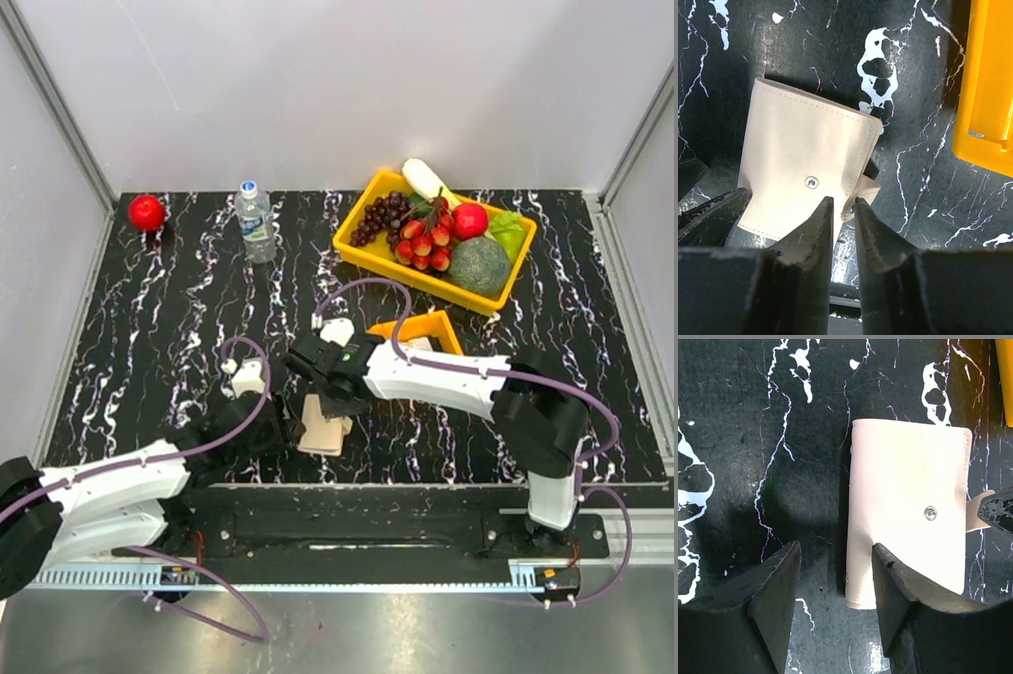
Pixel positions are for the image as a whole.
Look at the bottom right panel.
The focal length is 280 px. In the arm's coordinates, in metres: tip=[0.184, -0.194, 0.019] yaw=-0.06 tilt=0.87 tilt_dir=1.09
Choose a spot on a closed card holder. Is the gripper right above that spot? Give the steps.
Closed card holder: at (908, 475)
Spot straight below the gripper: (825, 545)
Offset right in the picture ~ 0.042 m
Offset up in the picture ~ 0.041 m
Picture right, in the arm's axes = (cos(yaw), sin(yaw)) = (cos(-0.06), sin(-0.06)) = (0.998, -0.060)
Picture up, in the arm's axes = (-sin(yaw), cos(yaw)) = (0.060, 0.998)
Move = offset right * picture right + offset up * picture up = 0.042 * (0.998, -0.060) + 0.041 * (0.060, 0.998) = (0.044, 0.038) m
Target = tip + move = (0.184, -0.194) + (0.044, 0.038) = (0.228, -0.156) m
Distance to move = sqrt(0.044**2 + 0.038**2) = 0.058 m
Lined up (within 0.02 m)? 0.058 >= 0.02, so no
